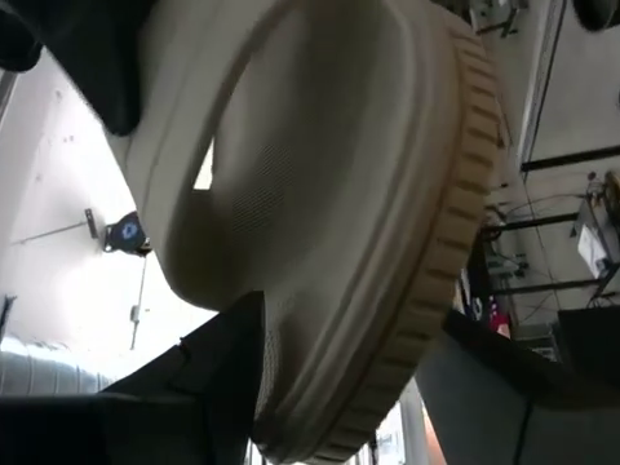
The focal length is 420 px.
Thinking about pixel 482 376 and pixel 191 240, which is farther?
pixel 191 240

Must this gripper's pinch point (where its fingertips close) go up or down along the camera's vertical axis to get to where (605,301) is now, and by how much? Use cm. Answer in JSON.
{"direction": "down", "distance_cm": 43.3}

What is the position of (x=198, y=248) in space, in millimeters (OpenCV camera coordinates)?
(-32, 5, 120)

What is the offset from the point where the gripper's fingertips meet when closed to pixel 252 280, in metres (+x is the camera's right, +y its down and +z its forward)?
(-0.023, -0.007, 0.007)

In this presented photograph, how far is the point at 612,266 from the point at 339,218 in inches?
127.08

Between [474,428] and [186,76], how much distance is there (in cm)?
10.3

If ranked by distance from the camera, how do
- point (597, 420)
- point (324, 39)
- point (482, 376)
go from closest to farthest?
point (597, 420)
point (482, 376)
point (324, 39)

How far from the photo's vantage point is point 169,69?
11.5 cm

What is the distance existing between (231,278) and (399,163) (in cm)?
6.4

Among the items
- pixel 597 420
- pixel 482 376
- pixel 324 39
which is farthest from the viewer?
pixel 324 39

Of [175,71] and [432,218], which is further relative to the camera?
[175,71]

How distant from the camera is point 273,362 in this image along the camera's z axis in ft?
0.314

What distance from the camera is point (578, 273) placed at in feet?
10.111

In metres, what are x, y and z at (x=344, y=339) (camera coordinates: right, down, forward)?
(0.007, 0.021, 0.081)

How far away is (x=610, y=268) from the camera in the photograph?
2709 mm

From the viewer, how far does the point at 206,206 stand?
4.87 inches

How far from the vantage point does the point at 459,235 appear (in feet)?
0.255

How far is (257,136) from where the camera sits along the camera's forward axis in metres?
0.118

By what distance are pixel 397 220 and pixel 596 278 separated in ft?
11.053

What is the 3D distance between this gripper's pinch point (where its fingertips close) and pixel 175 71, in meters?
0.077

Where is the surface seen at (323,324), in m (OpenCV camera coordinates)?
(0.003, 0.019, 0.086)

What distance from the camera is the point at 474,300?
3.173 m

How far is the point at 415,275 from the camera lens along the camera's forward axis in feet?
0.255

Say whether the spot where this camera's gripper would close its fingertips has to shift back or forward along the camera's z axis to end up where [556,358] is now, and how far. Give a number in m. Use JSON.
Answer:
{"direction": "forward", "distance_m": 2.302}

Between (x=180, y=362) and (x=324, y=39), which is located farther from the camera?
(x=324, y=39)

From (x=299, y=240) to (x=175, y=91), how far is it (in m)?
0.053

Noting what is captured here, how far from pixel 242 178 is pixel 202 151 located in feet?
0.060
